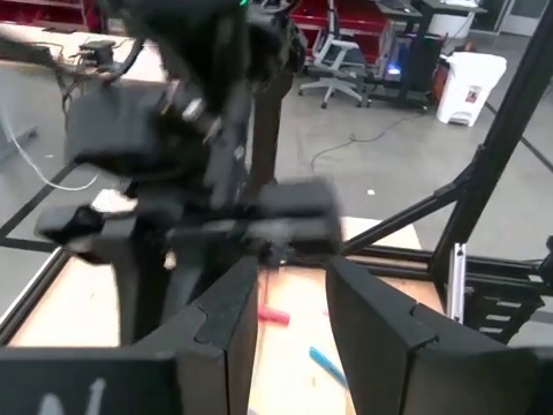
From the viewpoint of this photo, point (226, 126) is 0.22 m away.
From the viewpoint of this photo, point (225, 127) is 0.22 m away.
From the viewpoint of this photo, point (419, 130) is 3.54 m away.
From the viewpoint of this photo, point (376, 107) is 3.90 m away.
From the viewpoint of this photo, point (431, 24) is 3.59 m away.
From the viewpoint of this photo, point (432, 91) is 3.93 m away.
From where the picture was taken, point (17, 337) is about 0.57 m away.
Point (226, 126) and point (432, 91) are 4.22 m apart.
